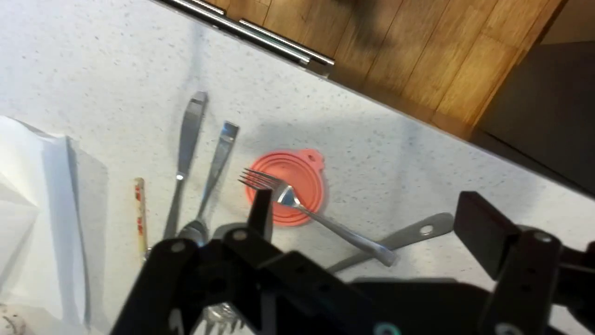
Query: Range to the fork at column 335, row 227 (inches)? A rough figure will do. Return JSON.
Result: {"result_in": 16}
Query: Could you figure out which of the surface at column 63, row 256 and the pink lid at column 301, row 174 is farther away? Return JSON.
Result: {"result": "surface at column 63, row 256"}
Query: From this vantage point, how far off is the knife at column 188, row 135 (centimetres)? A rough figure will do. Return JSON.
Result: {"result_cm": 39}
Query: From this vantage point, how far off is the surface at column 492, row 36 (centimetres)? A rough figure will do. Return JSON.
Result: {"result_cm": 111}
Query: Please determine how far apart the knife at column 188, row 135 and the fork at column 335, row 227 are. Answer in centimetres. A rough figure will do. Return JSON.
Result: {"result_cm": 20}
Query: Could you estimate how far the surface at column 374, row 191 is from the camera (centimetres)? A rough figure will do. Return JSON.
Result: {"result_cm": 38}
